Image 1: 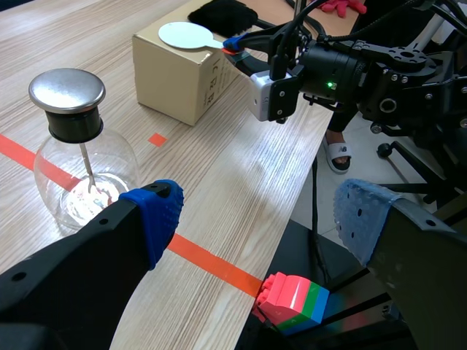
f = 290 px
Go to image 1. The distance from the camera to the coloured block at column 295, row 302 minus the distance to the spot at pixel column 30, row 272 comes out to nineteen centimetres.
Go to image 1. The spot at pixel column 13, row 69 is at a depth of forty-one centimetres.
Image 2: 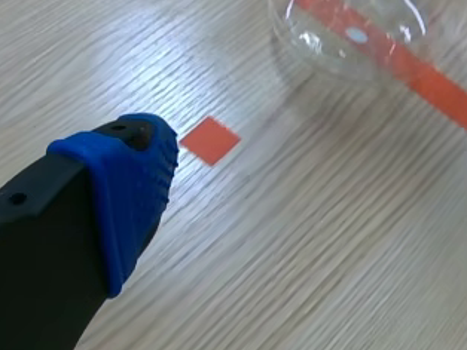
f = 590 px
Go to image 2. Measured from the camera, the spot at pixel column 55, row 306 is ten centimetres away.
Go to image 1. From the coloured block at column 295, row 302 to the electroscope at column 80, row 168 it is twenty-two centimetres.
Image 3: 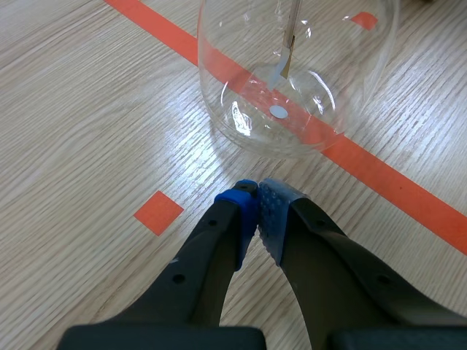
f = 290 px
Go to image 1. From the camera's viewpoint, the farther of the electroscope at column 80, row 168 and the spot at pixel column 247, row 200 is the spot at pixel column 247, row 200.
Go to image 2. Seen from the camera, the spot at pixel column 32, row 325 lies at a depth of nine centimetres.
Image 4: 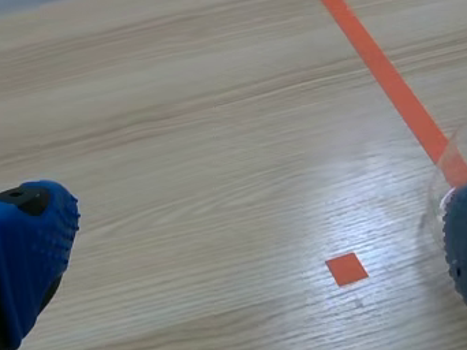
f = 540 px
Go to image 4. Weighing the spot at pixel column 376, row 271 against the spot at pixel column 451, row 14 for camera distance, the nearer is the spot at pixel column 376, row 271.
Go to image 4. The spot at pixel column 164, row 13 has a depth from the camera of fifty-three centimetres.
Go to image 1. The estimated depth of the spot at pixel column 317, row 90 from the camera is twenty-nine centimetres.
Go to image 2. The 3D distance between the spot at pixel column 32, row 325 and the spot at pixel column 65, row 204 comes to two centimetres.
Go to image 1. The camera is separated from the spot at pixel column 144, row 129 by forty centimetres.
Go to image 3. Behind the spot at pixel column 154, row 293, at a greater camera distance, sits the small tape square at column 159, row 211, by ten centimetres.
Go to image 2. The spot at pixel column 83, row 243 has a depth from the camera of ten centimetres.
